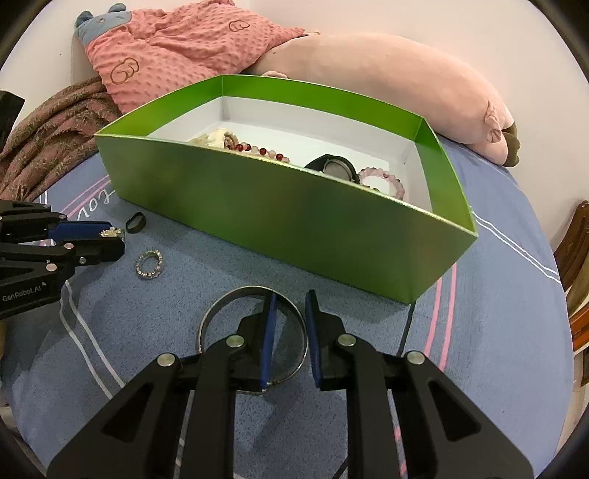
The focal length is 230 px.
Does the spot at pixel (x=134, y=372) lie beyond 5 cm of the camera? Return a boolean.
true

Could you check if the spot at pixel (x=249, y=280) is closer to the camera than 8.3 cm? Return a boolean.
false

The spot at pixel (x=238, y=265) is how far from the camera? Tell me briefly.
Maybe 14.3 cm.

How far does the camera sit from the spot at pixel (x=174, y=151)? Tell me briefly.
Roughly 10.7 cm.

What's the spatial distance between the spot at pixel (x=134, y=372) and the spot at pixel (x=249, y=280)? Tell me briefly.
Just about 9.4 cm.

